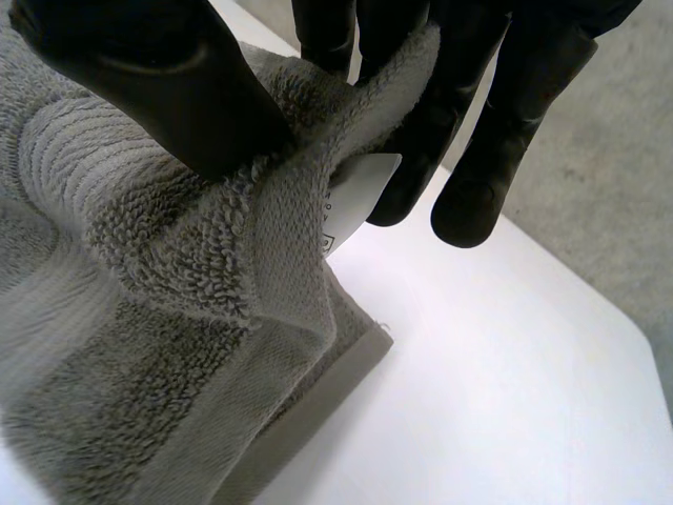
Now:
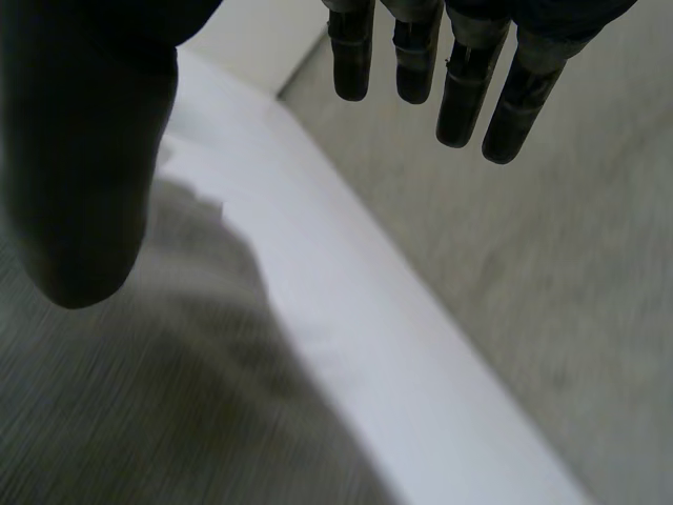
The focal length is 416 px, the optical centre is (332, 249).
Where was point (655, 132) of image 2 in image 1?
out of view
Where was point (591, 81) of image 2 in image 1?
out of view
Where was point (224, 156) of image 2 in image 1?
out of view
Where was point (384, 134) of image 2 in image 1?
out of view
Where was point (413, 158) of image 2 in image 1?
out of view
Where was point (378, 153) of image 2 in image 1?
out of view
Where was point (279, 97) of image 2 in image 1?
out of view
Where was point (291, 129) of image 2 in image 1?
out of view
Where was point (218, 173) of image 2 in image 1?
out of view
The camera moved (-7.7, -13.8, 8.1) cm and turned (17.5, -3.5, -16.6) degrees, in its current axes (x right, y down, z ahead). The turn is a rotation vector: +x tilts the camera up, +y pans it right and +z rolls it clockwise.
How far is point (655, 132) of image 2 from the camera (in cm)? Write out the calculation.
Match in image 1: out of view, so can't triangulate
Depth by eye ≈ 53.5 cm
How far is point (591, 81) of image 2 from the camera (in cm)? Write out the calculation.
Match in image 1: out of view, so can't triangulate
Depth by eye ≈ 58.2 cm
